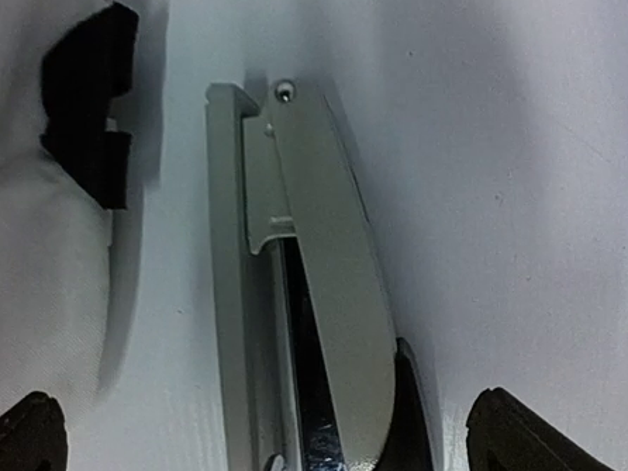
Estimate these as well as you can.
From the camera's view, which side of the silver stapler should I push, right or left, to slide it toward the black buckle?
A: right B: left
A
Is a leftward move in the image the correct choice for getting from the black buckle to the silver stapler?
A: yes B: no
B
